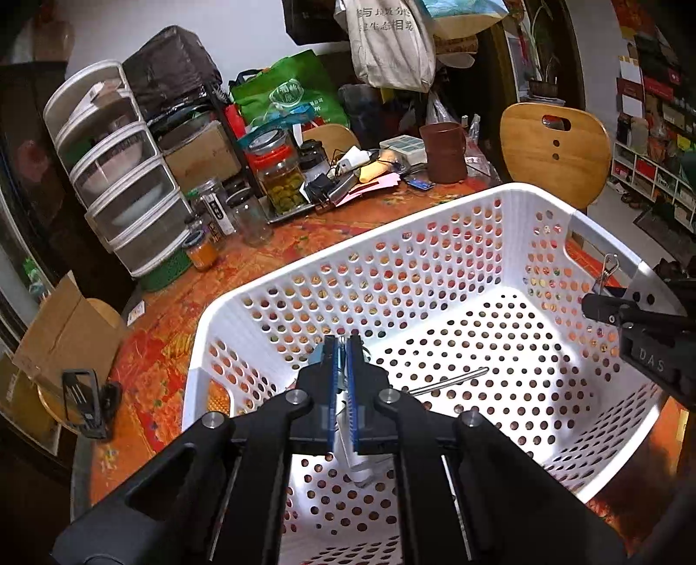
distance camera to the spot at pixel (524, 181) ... 72.6 cm
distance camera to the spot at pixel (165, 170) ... 51.5 cm
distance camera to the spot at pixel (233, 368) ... 18.9 cm
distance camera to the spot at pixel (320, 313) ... 23.3 cm
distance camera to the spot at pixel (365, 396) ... 8.1 cm
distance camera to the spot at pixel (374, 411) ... 7.4 cm
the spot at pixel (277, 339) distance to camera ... 24.2 cm
